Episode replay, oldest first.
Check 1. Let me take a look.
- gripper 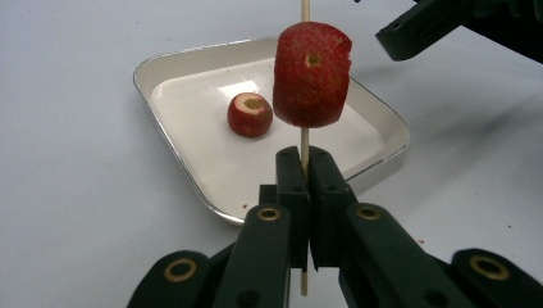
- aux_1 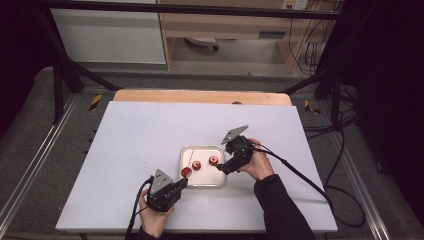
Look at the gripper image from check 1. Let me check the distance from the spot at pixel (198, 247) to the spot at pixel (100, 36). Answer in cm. The distance is about 21.1cm.
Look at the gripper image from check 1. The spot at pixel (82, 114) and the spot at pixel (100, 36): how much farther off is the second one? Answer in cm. 6.2cm more distance.
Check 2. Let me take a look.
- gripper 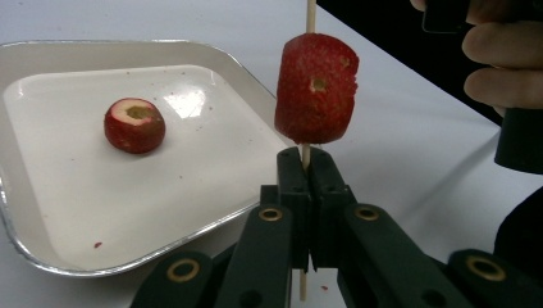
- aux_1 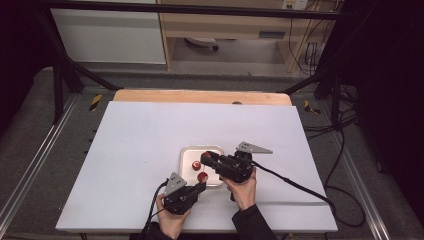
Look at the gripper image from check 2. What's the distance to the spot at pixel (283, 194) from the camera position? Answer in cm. Roughly 7.6cm.
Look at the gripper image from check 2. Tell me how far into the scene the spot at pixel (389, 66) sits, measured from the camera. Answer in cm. 40.2cm, roughly.
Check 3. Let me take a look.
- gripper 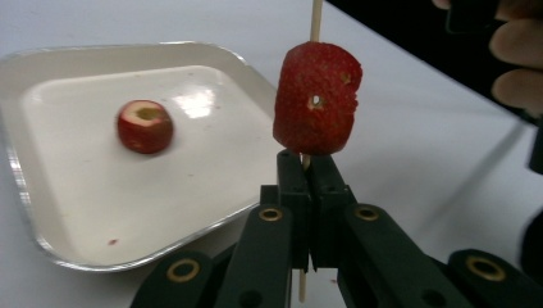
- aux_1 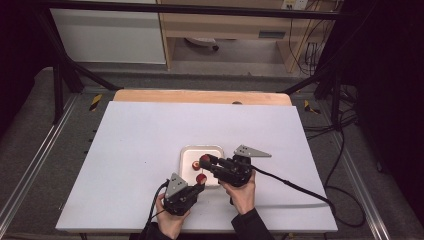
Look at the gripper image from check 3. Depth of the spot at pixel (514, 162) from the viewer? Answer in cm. 26.6cm from the camera.
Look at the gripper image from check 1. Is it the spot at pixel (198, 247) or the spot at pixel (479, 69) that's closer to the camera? Going with the spot at pixel (198, 247).
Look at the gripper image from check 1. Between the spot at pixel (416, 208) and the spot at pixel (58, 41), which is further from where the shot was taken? Looks like the spot at pixel (58, 41).
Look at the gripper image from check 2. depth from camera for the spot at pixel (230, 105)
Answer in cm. Maybe 20.3cm.
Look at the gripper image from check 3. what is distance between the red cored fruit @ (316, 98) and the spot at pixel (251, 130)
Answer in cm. roughly 12.0cm
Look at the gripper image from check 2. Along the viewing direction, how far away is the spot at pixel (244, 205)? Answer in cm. About 14.5cm.
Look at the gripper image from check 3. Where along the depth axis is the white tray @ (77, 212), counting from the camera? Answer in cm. Depth: 11.8cm.
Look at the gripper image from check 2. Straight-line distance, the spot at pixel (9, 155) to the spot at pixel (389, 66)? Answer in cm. Around 42.1cm, point to point.
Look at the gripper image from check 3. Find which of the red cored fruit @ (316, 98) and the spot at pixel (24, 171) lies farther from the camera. I think the spot at pixel (24, 171).
